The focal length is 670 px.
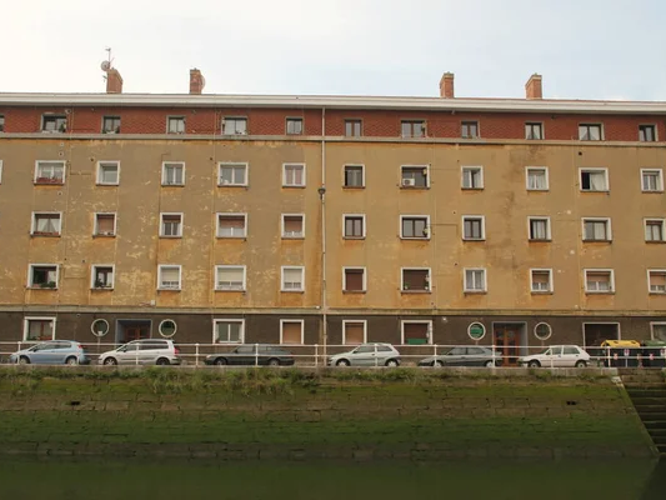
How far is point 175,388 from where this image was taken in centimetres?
2545

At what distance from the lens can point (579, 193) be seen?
3685 centimetres

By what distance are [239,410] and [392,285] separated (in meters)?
13.0

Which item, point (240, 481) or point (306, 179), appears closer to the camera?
point (240, 481)

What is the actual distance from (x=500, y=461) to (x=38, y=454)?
16.6 metres

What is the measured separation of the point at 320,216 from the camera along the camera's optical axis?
118 ft

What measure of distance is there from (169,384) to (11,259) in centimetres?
1504

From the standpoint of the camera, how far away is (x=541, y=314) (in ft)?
116

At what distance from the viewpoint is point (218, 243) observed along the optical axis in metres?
35.5

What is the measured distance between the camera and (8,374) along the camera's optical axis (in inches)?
1013

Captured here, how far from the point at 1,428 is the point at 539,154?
29201 mm

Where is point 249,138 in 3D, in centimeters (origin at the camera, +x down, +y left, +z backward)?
(-611, 457, -3658)

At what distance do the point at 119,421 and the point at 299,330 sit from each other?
12.2 m

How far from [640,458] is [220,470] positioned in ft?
49.5

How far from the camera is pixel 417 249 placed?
3584cm

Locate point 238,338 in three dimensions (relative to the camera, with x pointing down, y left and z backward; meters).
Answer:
(4.58, 4.94, -34.86)

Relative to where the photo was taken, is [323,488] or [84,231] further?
[84,231]

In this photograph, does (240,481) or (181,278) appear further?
(181,278)

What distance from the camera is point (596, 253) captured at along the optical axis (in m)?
36.2

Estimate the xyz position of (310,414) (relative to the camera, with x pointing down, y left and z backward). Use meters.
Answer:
(6.17, 0.85, -25.24)

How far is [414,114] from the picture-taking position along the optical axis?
1469 inches
